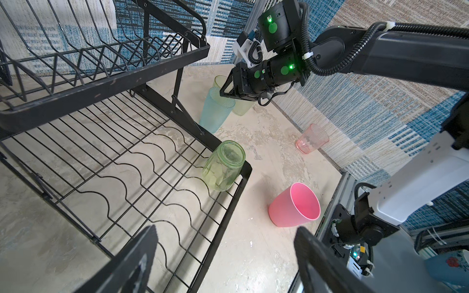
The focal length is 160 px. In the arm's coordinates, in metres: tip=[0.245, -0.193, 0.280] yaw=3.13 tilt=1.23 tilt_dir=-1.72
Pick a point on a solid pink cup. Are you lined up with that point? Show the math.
Solid pink cup: at (298, 214)
Where the gripper would land if lowered vertically: (169, 279)
Error right in the picture: about 0.233 m
Error up in the picture: about 0.098 m
Picture right, in the arm's axes = (cos(yaw), sin(yaw)) = (cos(3.13), sin(3.13)) = (-1.000, 0.012)
Picture up, in the arm's axes = (-sin(yaw), cos(yaw)) = (-0.012, -1.000)
Move = error right * picture right + error up * picture up = 0.233 * (-1.000, 0.012) + 0.098 * (-0.012, -1.000) = (-0.234, -0.095) m
Target = tip + move = (0.245, -0.193) + (-0.234, -0.095) = (0.011, -0.288) m
Length of the move = sqrt((-0.234)^2 + (-0.095)^2) = 0.253 m
Lined up (within 0.02 m)? 0.253 >= 0.02, so no
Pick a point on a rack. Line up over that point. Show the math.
Rack: at (110, 151)
Where the gripper would land if lowered vertically: (169, 279)
Error right in the picture: about -0.164 m
Error up in the picture: about 0.196 m
Picture right, in the arm's axes = (cos(yaw), sin(yaw)) = (cos(3.13), sin(3.13)) = (-1.000, 0.012)
Picture up, in the arm's axes = (-sin(yaw), cos(yaw)) = (-0.012, -1.000)
Move = error right * picture right + error up * picture up = -0.164 * (-1.000, 0.012) + 0.196 * (-0.012, -1.000) = (0.162, -0.198) m
Target = tip + move = (0.245, -0.193) + (0.162, -0.198) = (0.407, -0.391) m
Length of the move = sqrt(0.162^2 + (-0.198)^2) = 0.256 m
Lined up already (within 0.02 m)? 0.256 >= 0.02, so no
